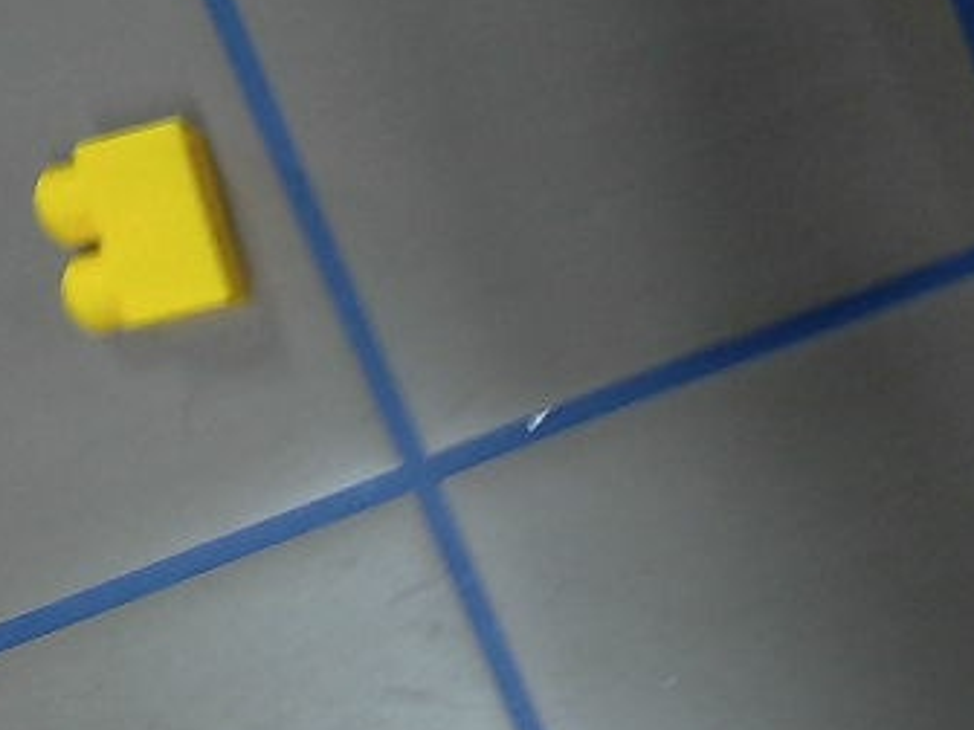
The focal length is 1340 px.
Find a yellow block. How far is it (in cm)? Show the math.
Position in the image: (131, 201)
Opposite edges: (109, 133), (162, 320)
Size in pixels = √((162 - 109)² + (320 - 133)²) = 194 px
Actual size ≈ 6.3 cm
Depth = focal length · actual size / size in pixels = 1340 · 6.3 / 194 = 43.5 cm
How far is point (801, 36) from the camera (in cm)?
46.3
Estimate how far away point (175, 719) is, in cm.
50.2
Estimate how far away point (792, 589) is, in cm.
49.0
